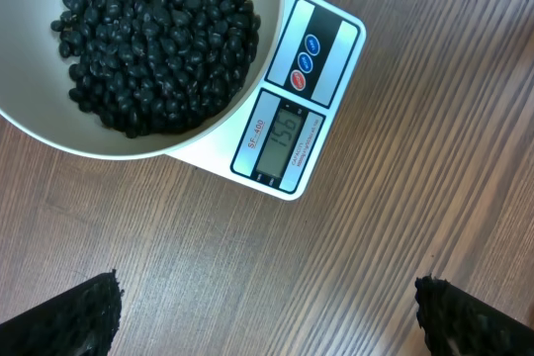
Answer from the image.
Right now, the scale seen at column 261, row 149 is 16.6 cm from the gripper tips.
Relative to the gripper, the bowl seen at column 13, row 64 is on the left.
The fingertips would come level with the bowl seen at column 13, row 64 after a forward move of 11.9 cm.
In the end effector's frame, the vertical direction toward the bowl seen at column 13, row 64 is up.
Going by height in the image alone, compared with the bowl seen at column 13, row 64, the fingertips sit lower.
